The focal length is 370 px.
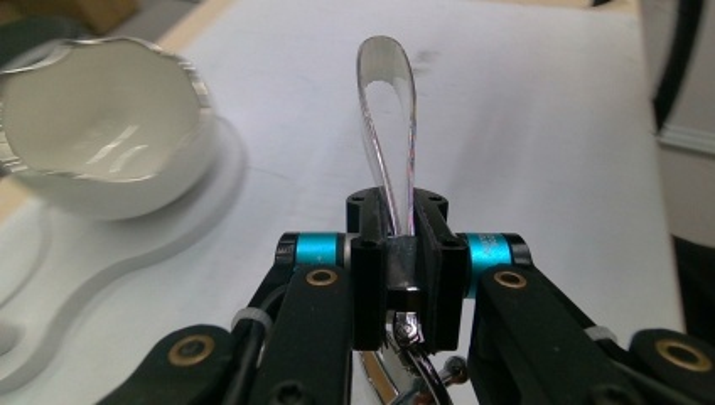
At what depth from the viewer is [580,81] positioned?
0.348 metres

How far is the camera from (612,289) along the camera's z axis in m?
0.233

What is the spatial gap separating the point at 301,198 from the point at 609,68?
1.066ft

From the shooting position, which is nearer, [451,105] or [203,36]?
[451,105]

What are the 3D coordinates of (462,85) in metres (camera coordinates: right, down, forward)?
(0.104, -0.116, 0.361)

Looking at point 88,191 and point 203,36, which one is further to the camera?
point 203,36

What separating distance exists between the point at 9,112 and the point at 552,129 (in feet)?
1.306

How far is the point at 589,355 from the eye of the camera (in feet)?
0.169

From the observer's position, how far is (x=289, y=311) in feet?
0.206

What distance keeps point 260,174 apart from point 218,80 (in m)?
0.156

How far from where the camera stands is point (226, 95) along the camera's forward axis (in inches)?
15.13

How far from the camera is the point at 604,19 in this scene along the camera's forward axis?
40.5 cm

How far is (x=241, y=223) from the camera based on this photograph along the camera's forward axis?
28.8cm

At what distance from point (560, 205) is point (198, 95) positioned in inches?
10.94

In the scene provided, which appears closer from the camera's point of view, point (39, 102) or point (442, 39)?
point (39, 102)

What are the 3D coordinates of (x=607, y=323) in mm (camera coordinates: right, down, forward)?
(153, 73, 221)

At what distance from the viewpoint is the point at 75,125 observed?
270 mm
